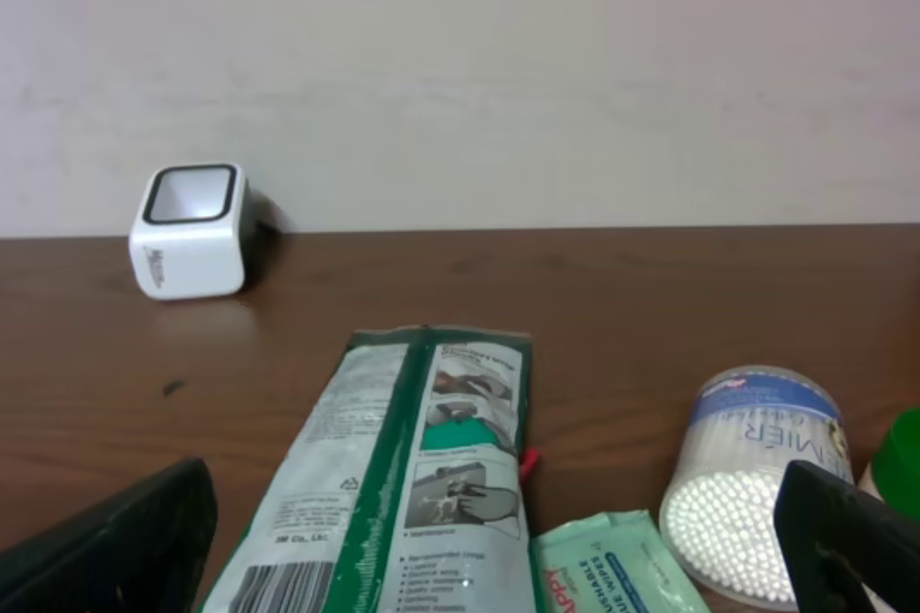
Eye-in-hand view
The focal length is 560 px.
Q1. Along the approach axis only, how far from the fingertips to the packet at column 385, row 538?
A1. 97 millimeters in the pointing direction.

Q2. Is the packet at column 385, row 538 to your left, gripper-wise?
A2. Yes.

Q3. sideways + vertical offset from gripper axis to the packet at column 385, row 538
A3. It's 43 millimeters left and 111 millimeters down in the gripper's frame.

